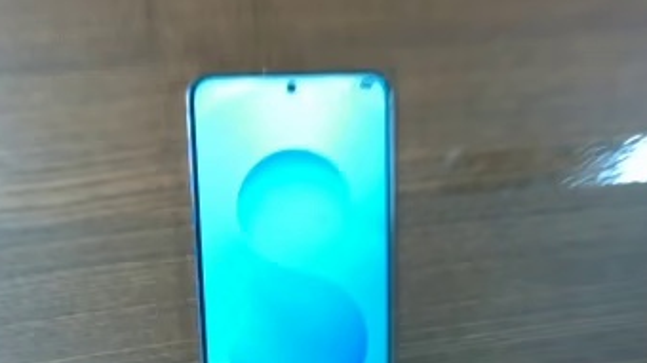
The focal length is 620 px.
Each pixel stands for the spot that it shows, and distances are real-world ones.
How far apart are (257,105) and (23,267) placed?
9.7 cm

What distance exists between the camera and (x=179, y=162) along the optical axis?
212 mm

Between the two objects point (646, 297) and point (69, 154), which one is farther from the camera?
point (646, 297)

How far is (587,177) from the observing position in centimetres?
24.5

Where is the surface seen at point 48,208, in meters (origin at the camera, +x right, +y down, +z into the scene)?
(-0.094, 0.009, 0.203)

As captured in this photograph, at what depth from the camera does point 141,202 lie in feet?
0.689

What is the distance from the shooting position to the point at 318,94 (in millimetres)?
211

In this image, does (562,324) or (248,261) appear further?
(562,324)

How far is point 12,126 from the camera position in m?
0.200

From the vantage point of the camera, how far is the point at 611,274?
0.251 meters

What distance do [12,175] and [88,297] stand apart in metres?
0.048

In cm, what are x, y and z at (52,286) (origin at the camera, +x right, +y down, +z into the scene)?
(-9.4, 3.6, 20.5)

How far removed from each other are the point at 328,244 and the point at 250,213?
0.096ft

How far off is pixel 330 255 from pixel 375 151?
40mm

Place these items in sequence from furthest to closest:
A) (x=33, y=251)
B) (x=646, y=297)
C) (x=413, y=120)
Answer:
(x=646, y=297) → (x=413, y=120) → (x=33, y=251)

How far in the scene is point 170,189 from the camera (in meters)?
0.212

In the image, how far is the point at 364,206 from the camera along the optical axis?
218 mm

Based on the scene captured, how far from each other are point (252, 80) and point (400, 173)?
64mm

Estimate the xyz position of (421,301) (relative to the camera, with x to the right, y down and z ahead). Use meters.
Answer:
(0.037, 0.046, 0.234)

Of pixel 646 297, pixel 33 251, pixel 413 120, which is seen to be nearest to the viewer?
pixel 33 251

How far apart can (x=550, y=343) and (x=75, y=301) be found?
0.600 ft

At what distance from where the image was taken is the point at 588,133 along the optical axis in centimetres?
24.4
